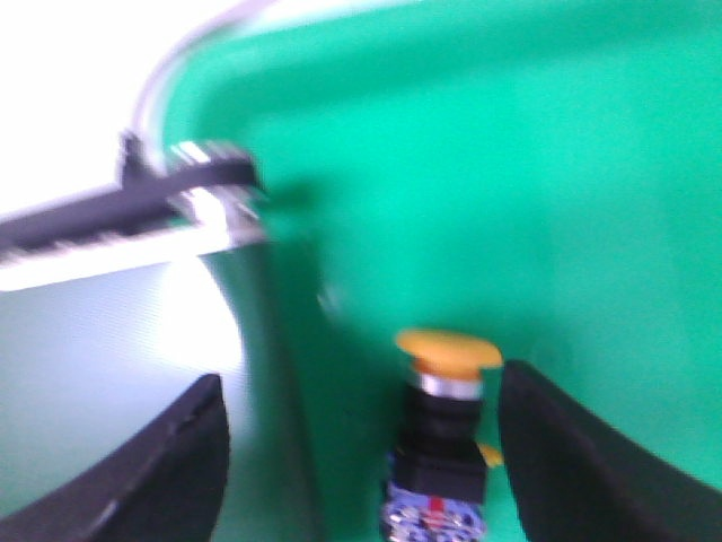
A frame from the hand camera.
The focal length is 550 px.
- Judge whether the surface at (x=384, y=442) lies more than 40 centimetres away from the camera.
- no
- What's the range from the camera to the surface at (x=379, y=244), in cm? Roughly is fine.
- 23 centimetres
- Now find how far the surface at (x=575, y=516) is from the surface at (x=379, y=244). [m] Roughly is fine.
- 0.16 metres
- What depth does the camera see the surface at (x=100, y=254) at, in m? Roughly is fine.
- 0.16 metres
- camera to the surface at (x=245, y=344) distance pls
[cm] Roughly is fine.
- 17 centimetres
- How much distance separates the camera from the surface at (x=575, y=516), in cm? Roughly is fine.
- 8 centimetres
